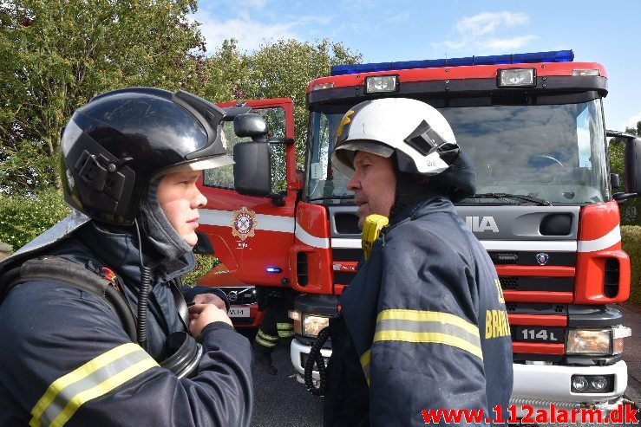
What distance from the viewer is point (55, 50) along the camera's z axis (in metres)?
8.70

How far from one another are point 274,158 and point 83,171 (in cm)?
323

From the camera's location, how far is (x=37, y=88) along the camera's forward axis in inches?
364

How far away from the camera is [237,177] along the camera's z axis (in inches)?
166

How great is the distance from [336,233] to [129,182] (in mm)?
2783

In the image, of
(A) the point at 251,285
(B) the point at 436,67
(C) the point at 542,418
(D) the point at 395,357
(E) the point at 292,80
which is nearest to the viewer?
(D) the point at 395,357

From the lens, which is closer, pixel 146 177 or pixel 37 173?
pixel 146 177

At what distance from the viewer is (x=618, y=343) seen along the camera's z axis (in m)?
3.72

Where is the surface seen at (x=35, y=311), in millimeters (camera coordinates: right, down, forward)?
(-627, 216, 1141)

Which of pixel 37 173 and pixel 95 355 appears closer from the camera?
pixel 95 355

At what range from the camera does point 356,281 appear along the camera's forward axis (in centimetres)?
163

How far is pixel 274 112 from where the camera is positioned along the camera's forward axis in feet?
15.7

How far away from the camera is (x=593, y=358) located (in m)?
3.69

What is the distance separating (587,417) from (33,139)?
10.1 metres

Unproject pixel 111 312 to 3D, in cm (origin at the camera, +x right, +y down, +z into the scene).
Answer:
(-51, 24, 127)

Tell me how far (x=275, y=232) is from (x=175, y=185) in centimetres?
327

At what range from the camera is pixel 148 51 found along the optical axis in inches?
414

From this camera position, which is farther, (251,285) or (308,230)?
(251,285)

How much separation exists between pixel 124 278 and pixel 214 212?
12.0 feet

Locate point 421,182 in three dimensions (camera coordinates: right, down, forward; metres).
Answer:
(0.35, -0.11, 1.81)

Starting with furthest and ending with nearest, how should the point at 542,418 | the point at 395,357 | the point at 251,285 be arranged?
1. the point at 251,285
2. the point at 542,418
3. the point at 395,357

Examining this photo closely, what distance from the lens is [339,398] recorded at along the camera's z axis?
67.0 inches

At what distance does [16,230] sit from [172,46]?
5216mm
